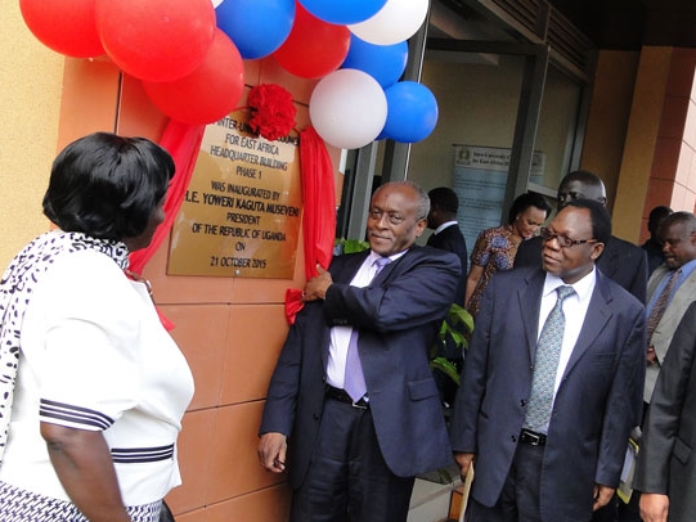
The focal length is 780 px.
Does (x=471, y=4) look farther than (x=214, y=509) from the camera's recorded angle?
Yes

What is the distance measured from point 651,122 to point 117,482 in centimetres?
652

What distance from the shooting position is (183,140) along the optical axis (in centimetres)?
226

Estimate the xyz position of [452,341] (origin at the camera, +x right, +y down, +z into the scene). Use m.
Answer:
(0.47, 0.36, 3.48)

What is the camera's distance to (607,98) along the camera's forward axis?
7.10 metres

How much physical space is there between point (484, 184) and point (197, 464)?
177 inches

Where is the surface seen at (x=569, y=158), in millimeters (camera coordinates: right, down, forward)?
(2023, -936, 7013)

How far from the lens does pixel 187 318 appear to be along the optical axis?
2.46 meters

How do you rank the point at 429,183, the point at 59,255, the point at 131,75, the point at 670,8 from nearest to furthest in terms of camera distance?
the point at 59,255 → the point at 131,75 → the point at 670,8 → the point at 429,183

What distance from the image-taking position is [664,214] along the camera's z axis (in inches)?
221

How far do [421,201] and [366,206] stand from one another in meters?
1.24

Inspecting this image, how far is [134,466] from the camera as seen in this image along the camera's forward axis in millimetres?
1624

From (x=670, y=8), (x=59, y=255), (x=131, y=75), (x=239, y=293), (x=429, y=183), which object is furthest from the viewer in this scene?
(x=429, y=183)

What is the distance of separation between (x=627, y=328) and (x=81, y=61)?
6.44 ft

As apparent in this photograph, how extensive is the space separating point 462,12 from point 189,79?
4.32 m

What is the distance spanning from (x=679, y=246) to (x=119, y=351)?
12.1 feet

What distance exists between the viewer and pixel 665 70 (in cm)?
686

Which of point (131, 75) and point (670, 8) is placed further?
point (670, 8)

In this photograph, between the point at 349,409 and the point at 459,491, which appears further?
the point at 459,491

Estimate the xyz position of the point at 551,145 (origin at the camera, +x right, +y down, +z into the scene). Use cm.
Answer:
(183, -104, 691)

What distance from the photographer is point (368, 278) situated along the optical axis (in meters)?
2.85

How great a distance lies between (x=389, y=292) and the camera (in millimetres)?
2677

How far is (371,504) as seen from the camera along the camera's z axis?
2.76m
